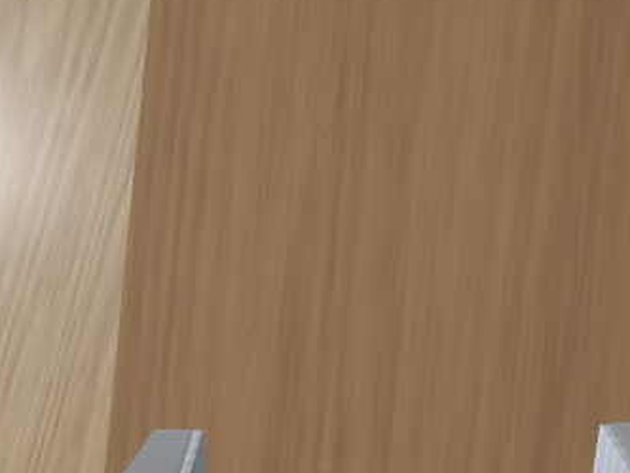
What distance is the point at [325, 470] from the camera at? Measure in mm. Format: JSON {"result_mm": 161}
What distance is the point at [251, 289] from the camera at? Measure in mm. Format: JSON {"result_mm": 164}
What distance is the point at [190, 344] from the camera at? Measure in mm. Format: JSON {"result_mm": 166}
